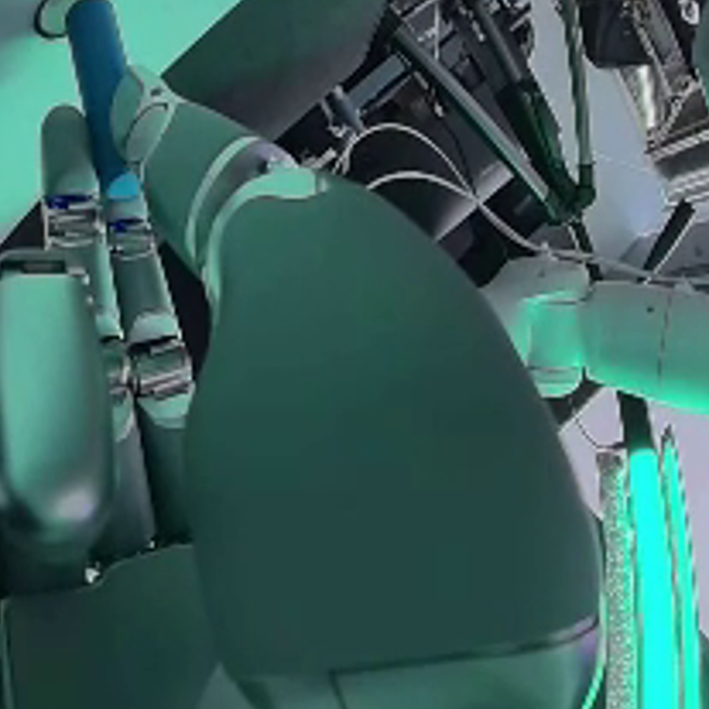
1. Let me know the depth of the spot at (649, 337).
approximately 42.0 centimetres
2. Depth of the spot at (570, 378) from the viewer?
approximately 48.7 centimetres
3. Can you tell how far the spot at (549, 203) is from the camera?
approximately 68.0 centimetres
